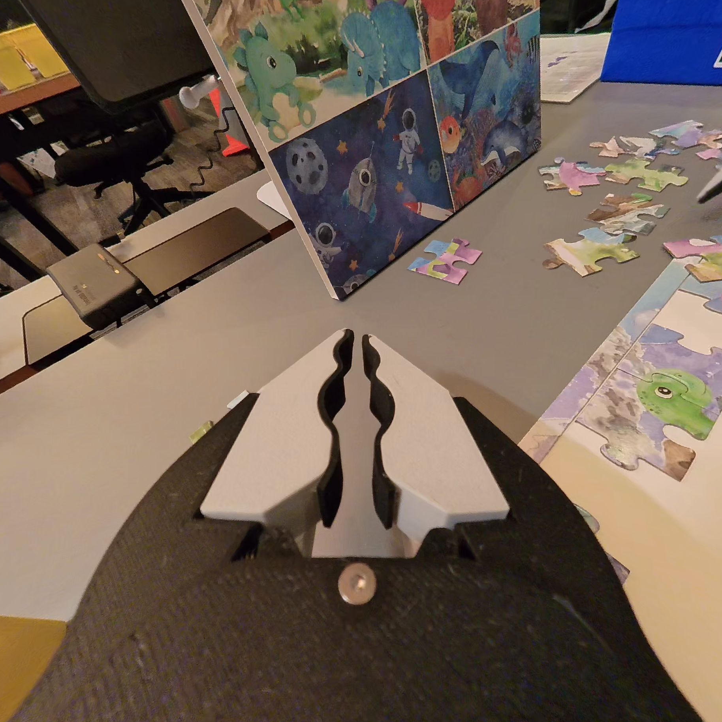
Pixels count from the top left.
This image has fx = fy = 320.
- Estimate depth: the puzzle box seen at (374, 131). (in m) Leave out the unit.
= 0.234
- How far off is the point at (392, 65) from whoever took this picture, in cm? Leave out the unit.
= 22.7
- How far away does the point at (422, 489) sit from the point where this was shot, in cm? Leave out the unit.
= 6.8
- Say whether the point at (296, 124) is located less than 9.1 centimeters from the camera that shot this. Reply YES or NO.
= NO
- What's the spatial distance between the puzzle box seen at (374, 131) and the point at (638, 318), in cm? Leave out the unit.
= 22.1
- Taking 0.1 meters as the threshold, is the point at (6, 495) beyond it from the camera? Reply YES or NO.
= YES
